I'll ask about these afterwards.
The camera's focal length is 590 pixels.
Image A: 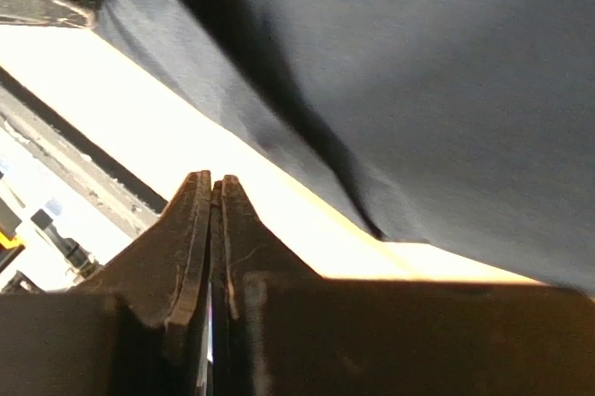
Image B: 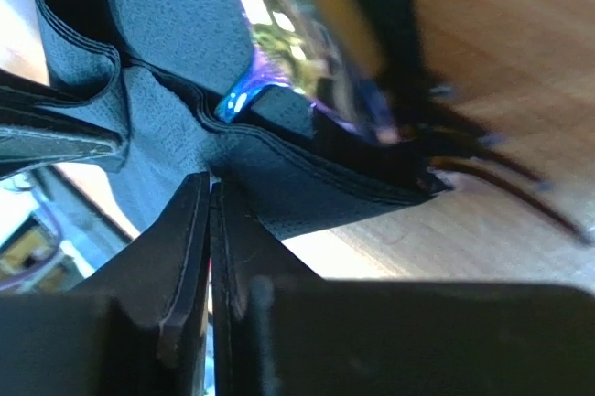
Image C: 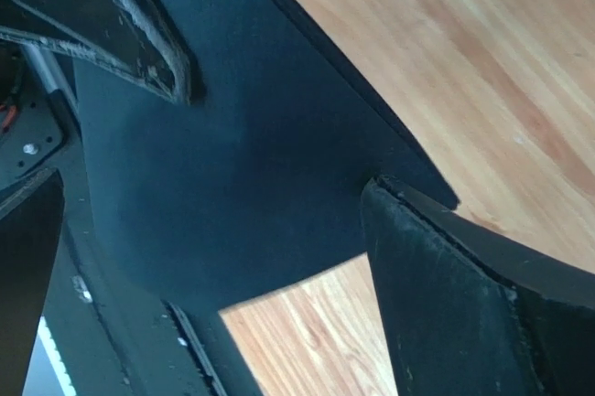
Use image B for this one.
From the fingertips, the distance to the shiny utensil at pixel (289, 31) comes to 7 centimetres.
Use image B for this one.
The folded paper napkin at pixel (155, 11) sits 5 centimetres from the gripper's fingertips.
